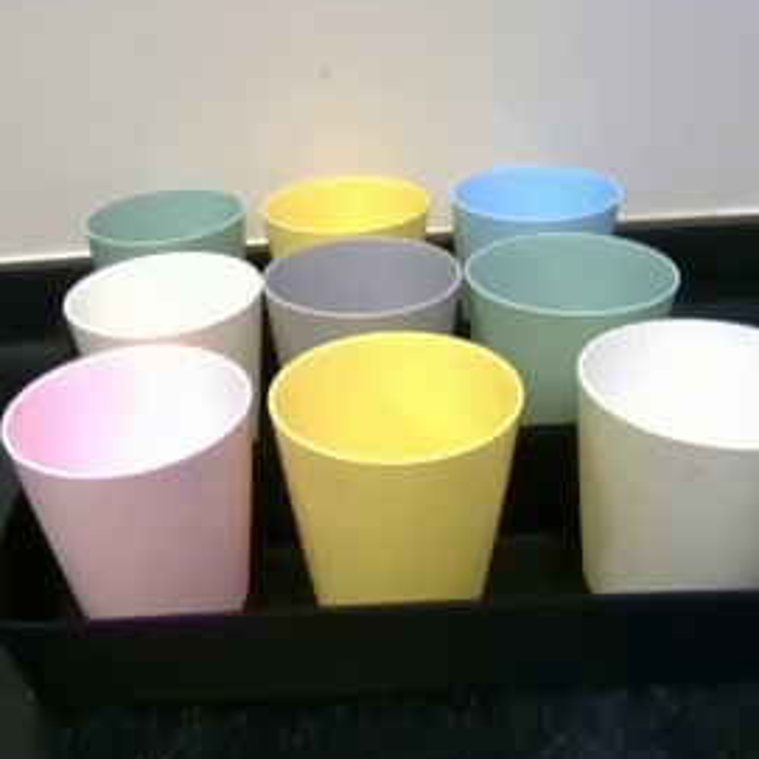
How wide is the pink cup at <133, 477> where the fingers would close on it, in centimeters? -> 6.6 centimetres.
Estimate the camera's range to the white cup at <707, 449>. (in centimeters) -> 23.6 centimetres.
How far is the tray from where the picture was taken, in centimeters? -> 27.2 centimetres.
